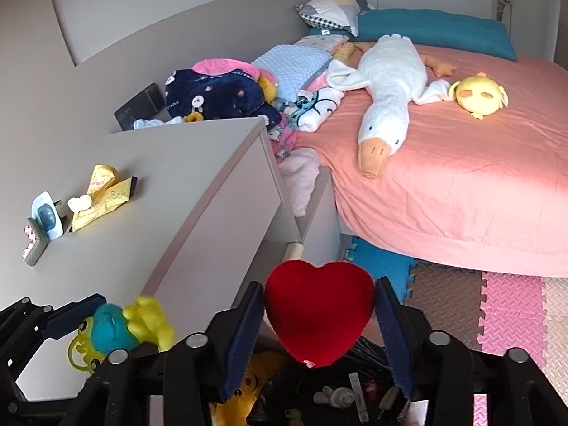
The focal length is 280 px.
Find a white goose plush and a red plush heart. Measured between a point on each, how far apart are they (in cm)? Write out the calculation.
White goose plush: at (390, 69), depth ≈ 85.3 cm
Red plush heart: at (317, 309), depth ≈ 10.3 cm
Difference in the image plane ≈ 60.9 cm
Depth difference = 85.3 − 10.3 = 75.0 cm
Distance = √(difference in the image plane² + depth difference²) = √(60.9² + 75.0²) = 96.6 cm
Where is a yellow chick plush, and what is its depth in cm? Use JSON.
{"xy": [478, 95], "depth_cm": 78.4}
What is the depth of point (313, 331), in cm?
10.0
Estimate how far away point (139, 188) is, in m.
0.342
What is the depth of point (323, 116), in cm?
84.3
